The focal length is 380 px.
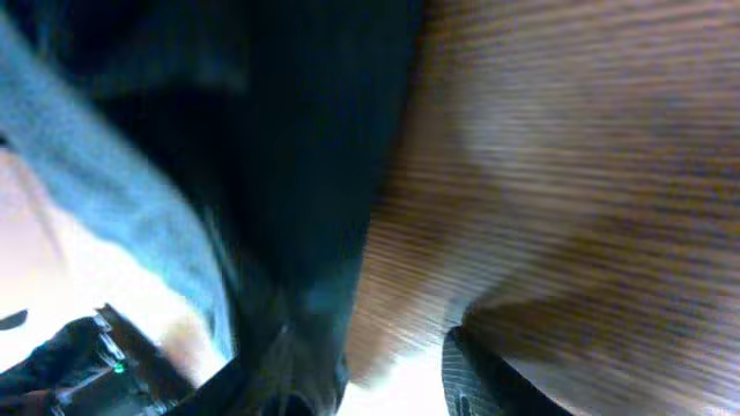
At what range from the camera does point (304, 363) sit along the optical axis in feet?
0.377

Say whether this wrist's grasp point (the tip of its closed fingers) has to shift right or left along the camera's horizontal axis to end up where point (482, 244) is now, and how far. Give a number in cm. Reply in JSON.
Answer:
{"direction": "right", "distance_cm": 2.5}

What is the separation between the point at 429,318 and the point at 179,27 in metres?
0.095

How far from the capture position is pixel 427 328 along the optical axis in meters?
0.104

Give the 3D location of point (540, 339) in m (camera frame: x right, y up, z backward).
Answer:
(0.038, -0.029, -0.081)

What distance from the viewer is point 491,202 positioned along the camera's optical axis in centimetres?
7.6

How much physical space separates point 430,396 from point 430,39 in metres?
0.102

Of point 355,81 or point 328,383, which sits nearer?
point 355,81

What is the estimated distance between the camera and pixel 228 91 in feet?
0.283

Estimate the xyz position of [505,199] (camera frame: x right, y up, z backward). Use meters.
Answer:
(0.027, 0.001, -0.074)

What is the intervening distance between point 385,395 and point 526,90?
0.374 ft

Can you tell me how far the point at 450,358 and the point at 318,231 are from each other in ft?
0.145

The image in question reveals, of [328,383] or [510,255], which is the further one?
[328,383]

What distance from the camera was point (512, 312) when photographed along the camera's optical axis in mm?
83

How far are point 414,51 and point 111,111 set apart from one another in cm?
9.1

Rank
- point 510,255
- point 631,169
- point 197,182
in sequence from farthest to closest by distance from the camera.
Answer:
point 197,182 → point 510,255 → point 631,169

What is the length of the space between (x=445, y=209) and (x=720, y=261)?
46 mm

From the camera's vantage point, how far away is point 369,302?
11.7cm

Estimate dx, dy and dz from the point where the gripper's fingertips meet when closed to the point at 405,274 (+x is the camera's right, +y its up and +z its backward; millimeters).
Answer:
(11, 17, -7)

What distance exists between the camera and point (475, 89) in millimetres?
69

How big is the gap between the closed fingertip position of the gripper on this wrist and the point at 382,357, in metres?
0.035

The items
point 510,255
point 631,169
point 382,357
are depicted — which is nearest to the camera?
point 631,169

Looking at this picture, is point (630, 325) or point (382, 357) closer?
point (630, 325)

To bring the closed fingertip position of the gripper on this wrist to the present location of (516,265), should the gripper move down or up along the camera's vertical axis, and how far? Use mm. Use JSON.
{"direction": "up", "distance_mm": 23}

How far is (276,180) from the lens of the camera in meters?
0.091

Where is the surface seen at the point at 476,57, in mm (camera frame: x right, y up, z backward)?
(20, 27, -67)

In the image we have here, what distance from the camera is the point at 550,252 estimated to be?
0.237 feet
